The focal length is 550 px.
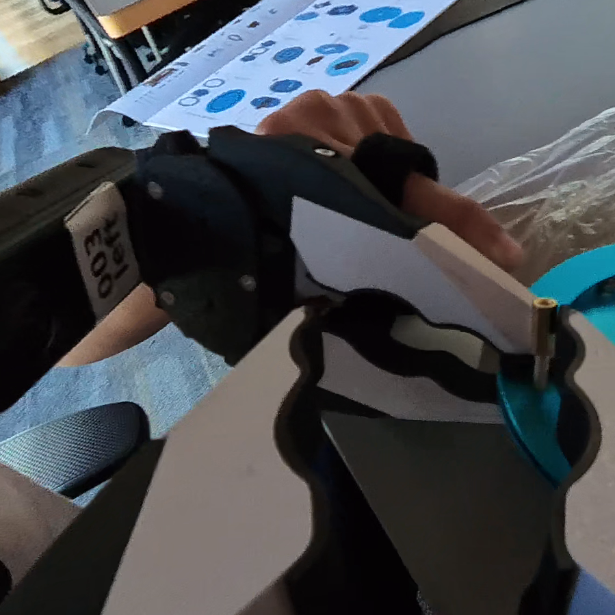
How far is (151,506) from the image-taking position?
0.276 ft

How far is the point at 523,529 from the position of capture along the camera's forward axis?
0.168 m

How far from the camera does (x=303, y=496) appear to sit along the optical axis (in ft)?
0.263

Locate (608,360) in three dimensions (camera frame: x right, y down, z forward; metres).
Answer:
(0.060, 0.010, 0.099)

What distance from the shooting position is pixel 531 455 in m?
0.135

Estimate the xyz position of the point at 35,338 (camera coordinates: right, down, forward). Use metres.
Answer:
(-0.071, 0.011, 0.176)

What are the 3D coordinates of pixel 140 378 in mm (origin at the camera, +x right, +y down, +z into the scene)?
(-427, 211, 1656)

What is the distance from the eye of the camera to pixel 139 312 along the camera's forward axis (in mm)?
336

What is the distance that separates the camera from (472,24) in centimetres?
48.3

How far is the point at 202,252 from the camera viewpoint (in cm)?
20.4

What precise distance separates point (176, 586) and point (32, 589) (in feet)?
0.058

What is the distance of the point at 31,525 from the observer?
289 mm

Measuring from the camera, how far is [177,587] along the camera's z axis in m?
0.071
